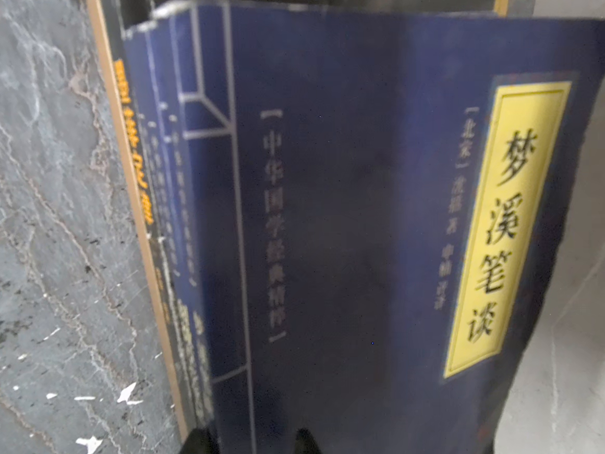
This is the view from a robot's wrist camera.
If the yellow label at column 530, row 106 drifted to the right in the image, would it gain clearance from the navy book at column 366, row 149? Yes.
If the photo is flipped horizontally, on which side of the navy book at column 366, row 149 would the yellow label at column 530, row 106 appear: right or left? Left.
